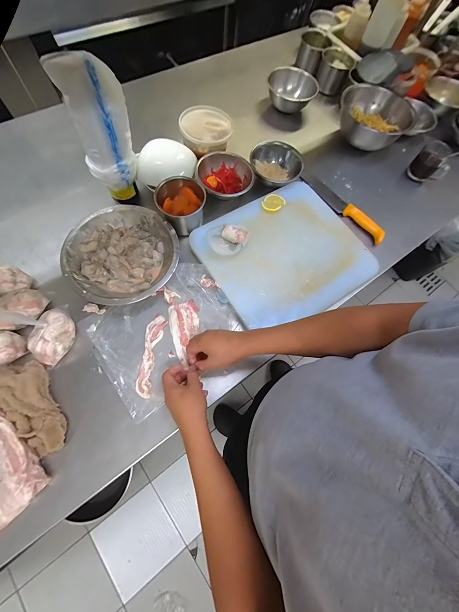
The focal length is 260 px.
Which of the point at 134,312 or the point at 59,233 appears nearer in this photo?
the point at 134,312

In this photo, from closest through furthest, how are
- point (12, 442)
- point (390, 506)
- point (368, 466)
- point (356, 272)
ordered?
point (390, 506) < point (368, 466) < point (12, 442) < point (356, 272)

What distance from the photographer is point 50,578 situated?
1.082m

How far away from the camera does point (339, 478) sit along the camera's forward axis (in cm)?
23.0

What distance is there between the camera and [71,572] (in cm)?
109.6

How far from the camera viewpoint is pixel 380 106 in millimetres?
863

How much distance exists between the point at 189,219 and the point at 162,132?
0.607 m

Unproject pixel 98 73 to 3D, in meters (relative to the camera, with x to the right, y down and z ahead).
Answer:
(-0.234, -0.415, 0.459)

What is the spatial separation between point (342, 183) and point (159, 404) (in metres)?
0.812

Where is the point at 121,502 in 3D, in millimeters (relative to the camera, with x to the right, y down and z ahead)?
(-488, 886, 1164)

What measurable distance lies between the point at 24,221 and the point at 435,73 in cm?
152.9

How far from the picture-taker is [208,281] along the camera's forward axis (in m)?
0.623

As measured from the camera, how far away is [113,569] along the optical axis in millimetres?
1116

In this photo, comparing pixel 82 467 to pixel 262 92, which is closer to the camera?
pixel 82 467

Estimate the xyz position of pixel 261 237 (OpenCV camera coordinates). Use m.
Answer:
(0.082, -0.174, 0.656)

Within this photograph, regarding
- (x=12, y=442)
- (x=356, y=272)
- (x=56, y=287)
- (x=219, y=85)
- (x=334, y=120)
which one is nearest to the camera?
(x=12, y=442)

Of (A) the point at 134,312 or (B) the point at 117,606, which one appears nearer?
(A) the point at 134,312

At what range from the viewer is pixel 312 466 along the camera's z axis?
25.9cm

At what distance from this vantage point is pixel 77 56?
426 millimetres

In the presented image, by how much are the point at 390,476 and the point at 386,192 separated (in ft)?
2.924

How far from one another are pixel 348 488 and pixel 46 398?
53.0 centimetres

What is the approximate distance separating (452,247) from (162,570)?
6.821 feet

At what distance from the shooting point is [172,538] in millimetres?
1127
